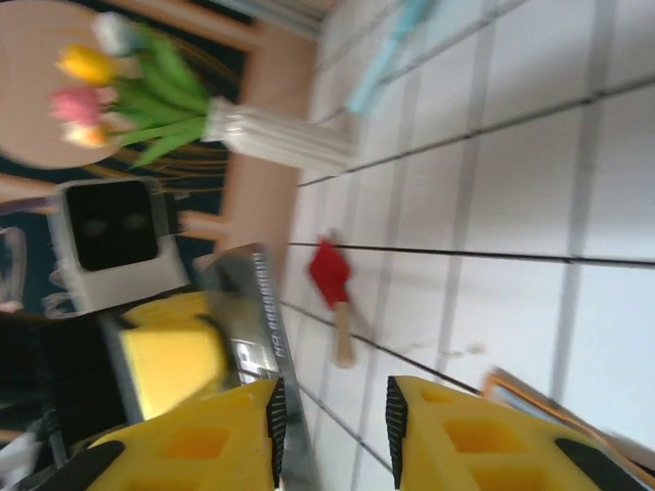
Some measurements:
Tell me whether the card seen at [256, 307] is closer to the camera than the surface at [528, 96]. yes
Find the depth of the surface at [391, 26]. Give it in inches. 19.3 in
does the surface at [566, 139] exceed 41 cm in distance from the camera no
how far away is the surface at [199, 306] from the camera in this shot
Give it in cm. 16.1 cm
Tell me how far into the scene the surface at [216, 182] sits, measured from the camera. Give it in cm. 71.9 cm
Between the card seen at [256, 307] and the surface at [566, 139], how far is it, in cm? 24.4 cm
